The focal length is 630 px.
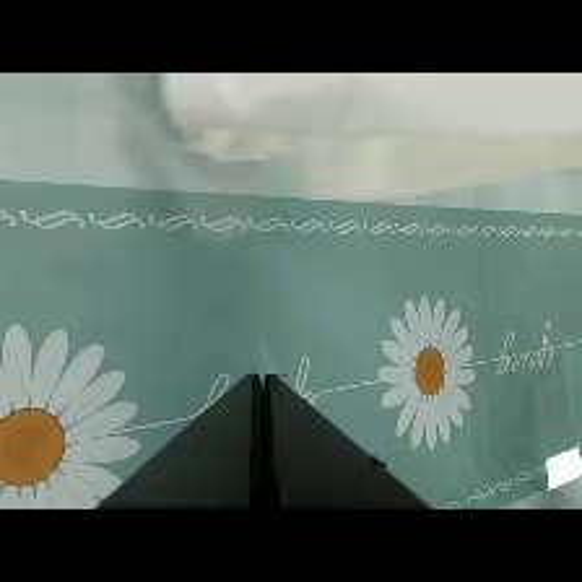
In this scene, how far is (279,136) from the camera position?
41.1 centimetres

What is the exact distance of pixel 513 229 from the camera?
575 mm

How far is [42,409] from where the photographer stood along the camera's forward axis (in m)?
0.314

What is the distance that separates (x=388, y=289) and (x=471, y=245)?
4.43 inches

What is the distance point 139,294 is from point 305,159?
0.154 metres

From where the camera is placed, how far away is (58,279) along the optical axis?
1.054ft

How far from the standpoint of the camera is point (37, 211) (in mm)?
316

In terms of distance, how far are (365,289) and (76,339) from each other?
0.709 feet

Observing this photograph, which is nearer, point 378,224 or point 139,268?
point 139,268

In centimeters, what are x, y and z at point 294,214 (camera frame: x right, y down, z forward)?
(1.6, -5.8, 41.8)

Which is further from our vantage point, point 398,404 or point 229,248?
point 398,404

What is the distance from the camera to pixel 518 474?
570mm

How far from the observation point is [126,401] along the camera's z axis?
0.341 m

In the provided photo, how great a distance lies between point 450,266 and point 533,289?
127mm

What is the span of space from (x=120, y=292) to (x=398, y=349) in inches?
8.99

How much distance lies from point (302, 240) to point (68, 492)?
0.213m

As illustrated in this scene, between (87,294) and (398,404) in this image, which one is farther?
(398,404)

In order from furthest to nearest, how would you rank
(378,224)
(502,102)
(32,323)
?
(502,102) > (378,224) > (32,323)

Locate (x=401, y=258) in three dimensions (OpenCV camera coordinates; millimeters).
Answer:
(100, -33, 481)

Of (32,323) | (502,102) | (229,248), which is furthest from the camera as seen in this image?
(502,102)

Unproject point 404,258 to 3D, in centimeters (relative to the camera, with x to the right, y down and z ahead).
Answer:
(10.3, -3.3, 48.4)

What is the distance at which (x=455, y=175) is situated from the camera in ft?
1.724

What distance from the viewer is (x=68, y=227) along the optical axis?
0.325 meters
